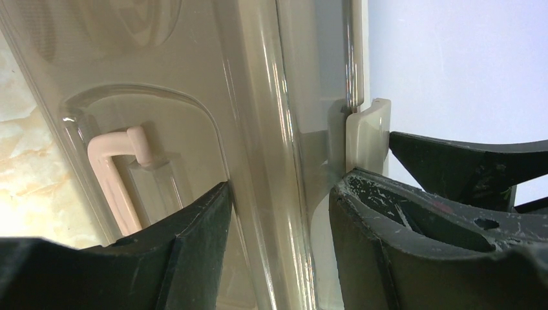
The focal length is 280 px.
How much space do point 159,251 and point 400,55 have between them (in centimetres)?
72.7

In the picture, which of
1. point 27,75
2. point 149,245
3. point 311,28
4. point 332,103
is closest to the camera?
point 149,245

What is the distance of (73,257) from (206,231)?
0.203 ft

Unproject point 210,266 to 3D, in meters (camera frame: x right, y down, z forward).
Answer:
(-0.026, 0.043, 0.108)

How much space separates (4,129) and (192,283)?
23.6cm

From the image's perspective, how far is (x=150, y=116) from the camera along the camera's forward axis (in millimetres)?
188

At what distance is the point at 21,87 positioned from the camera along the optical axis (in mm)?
219

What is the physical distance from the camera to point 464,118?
61.2 centimetres

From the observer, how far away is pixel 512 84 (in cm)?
54.7

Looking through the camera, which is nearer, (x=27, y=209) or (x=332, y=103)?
(x=332, y=103)

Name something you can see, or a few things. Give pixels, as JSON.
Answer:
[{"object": "pale pink handle", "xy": [110, 174]}]

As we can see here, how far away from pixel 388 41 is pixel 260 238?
667 millimetres

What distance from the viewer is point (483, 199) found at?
0.20m

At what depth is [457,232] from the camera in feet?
0.45

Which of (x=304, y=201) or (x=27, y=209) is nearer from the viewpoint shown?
(x=304, y=201)

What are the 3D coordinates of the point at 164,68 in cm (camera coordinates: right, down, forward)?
(-7.1, -5.3, 17.2)

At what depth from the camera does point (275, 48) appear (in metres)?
0.13

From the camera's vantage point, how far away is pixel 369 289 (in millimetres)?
81
